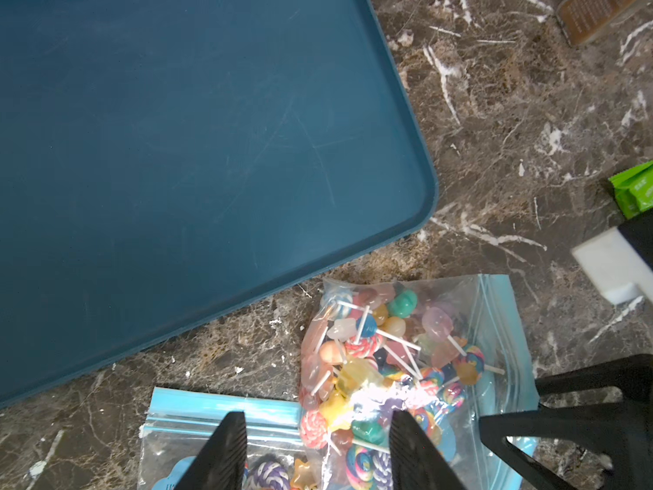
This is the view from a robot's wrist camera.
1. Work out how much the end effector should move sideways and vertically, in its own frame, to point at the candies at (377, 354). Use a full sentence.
In the gripper frame, pointing the fingers straight at the candies at (377, 354) calls for a shift of 4.1 cm to the right and 5.1 cm down.
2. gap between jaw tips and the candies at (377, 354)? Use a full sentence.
The distance from the fingertips to the candies at (377, 354) is 10.8 cm.
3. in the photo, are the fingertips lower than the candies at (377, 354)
Yes.
